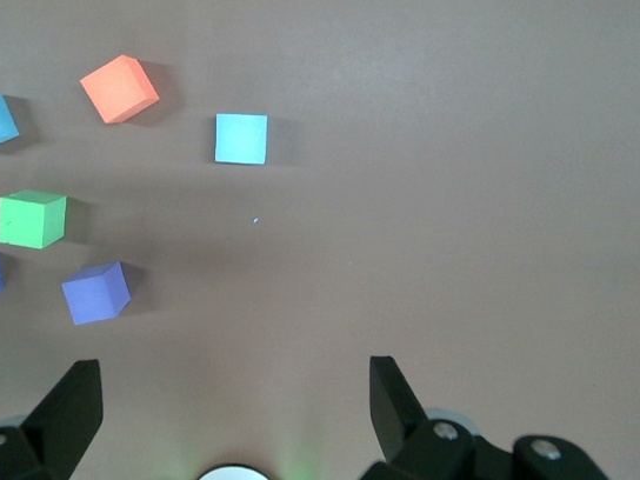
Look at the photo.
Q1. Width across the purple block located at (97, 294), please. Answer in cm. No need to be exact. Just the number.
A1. 8

